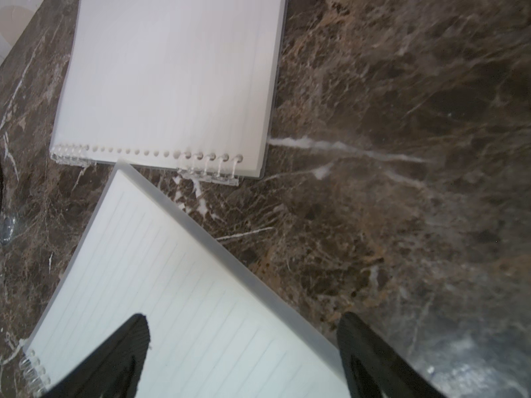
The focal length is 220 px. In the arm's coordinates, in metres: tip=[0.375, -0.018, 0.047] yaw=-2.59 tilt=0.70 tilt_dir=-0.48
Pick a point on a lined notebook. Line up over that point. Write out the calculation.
Lined notebook: at (234, 344)
Where the gripper would land: (263, 305)
Gap right in the image ≈ -0.022 m
Gap up in the image ≈ -0.025 m
Image right, in the arm's axes = (cos(yaw), sin(yaw)) = (cos(-2.59), sin(-2.59)) = (-0.852, -0.524)
Image up, in the arm's axes = (-sin(yaw), cos(yaw)) = (0.524, -0.852)
Move = gap right × image right + gap up × image up = -0.022 × (-0.852, -0.524) + (-0.025) × (0.524, -0.852) = (0.006, 0.033) m
New position = tip + move = (0.375, -0.018) + (0.006, 0.033) = (0.381, 0.015) m
Distance to move = √(0.006² + 0.033²) = 0.034 m
Lined up before the move (within 0.02 m)? 0.034 ≥ 0.02, so no
